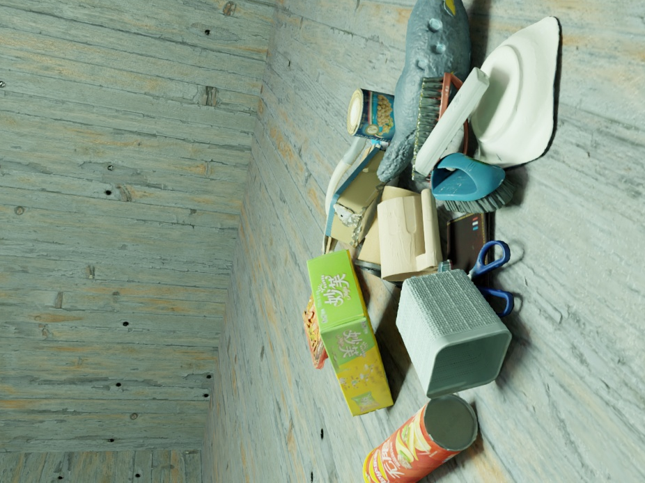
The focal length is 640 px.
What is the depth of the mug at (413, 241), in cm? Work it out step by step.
Edges: (402, 196), (402, 281)
Physical size parallel to the image plane ≈ 11.5 cm
Size in the image = 281 - 196 = 85 px
Distance = focal length * physical size / size in the image = 640 * 11.5 / 85 = 86.6 cm
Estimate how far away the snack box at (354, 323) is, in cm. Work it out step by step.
Edges: (323, 255), (370, 412)
Physical size parallel to the image plane ≈ 25.0 cm
Size in the image = sqrt((370 - 323)^2 + (412 - 255)^2) = 164 px
Distance = focal length * physical size / size in the image = 640 * 25.0 / 164 = 97.6 cm
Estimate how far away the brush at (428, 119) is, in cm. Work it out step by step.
Edges: (434, 77), (421, 184)
Physical size parallel to the image plane ≈ 13.8 cm
Size in the image = sqrt((434 - 421)^2 + (184 - 77)^2) = 108 px
Distance = focal length * physical size / size in the image = 640 * 13.8 / 108 = 81.8 cm
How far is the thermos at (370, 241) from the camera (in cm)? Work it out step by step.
Edges: (408, 190), (370, 274)
Physical size parallel to the image plane ≈ 13.9 cm
Size in the image = sqrt((408 - 370)^2 + (274 - 190)^2) = 92 px
Distance = focal length * physical size / size in the image = 640 * 13.9 / 92 = 96.7 cm
